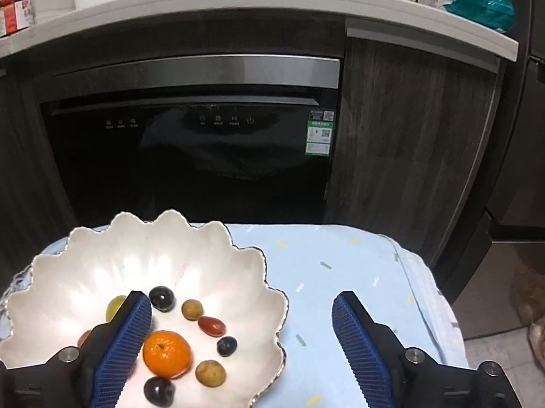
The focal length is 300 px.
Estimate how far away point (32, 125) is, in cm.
51.6
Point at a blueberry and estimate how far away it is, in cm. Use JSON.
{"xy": [226, 346], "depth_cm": 26.1}
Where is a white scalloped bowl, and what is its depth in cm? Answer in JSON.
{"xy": [68, 266], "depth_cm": 30.4}
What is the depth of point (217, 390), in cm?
23.2
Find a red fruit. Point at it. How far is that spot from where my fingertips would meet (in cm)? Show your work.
Where the fingertips would meet: at (243, 295), depth ~ 12.9 cm
Red fruit: at (212, 325), depth ~ 28.1 cm
Forward = object depth - fingertip depth = 28.1 - 12.9 = 15.2 cm
Right of the fingertips ~ -3.0 cm
Down from the fingertips ~ 7.6 cm
Straight-line distance = sqrt(forward**2 + right**2 + down**2) = sqrt(15.2**2 + (-3.0)**2 + 7.6**2) = 17.3 cm
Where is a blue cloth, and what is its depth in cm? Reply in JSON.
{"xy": [334, 266], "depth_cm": 35.9}
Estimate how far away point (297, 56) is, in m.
0.406
